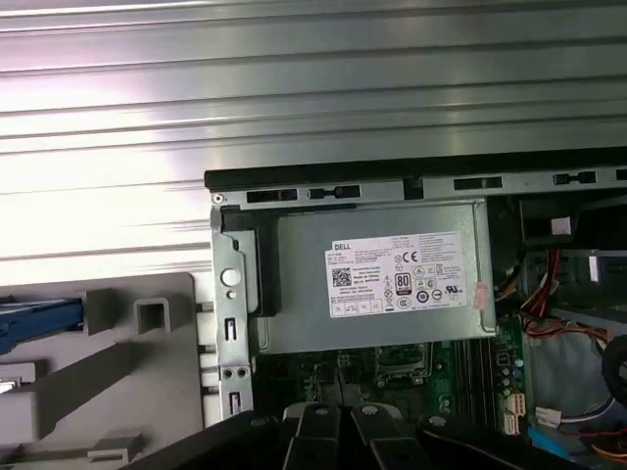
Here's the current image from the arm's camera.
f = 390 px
<question>Give me the depth of the grey plastic fixture seen at (x=128, y=365).
1) 19.1 cm 2) 65.5 cm 3) 121.1 cm 4) 35.4 cm</question>
<answer>4</answer>
<question>In this picture, how far from the camera is the disk seen at (x=38, y=319)?
1) 7.7 cm 2) 51.3 cm 3) 27.3 cm 4) 14.5 cm</question>
<answer>3</answer>
<question>Please estimate how far the grey plastic fixture seen at (x=128, y=365) lies from the disk seen at (x=38, y=319).
1) 19.9 cm 2) 10.4 cm</question>
<answer>2</answer>
